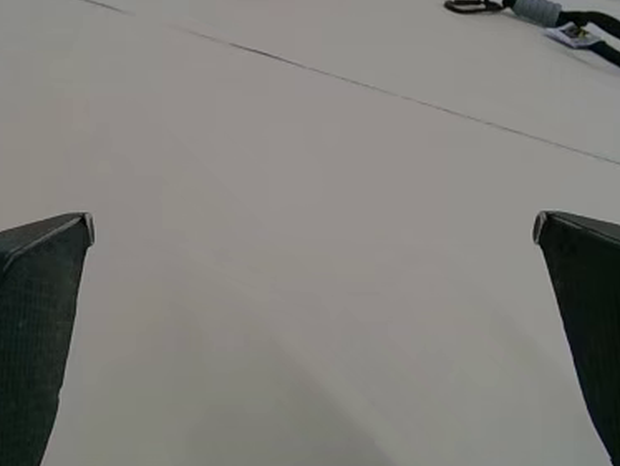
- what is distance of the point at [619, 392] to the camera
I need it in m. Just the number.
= 0.083
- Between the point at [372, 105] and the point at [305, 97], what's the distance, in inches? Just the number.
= 1.2
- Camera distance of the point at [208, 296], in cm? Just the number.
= 16.0
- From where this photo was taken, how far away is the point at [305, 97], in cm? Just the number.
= 28.5
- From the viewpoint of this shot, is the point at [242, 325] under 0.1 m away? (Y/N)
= N
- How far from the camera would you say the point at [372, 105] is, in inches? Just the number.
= 11.4
